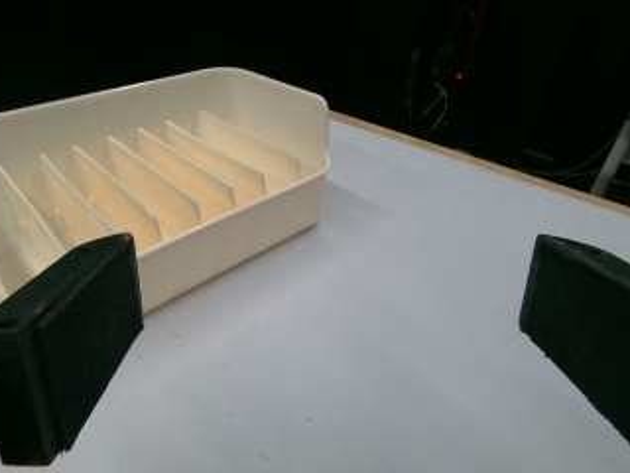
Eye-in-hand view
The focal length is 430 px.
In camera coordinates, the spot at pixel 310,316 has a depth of 25.0 cm.
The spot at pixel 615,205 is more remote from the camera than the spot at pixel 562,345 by 29.2 cm.
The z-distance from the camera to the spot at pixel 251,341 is 23.2 cm.
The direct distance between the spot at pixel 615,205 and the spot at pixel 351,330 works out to 28.4 cm.
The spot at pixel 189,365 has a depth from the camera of 21.8 cm.
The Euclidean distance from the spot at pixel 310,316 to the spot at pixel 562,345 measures 17.3 cm.
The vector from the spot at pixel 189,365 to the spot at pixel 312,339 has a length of 6.7 cm.
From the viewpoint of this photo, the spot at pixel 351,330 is 24.4 cm away.
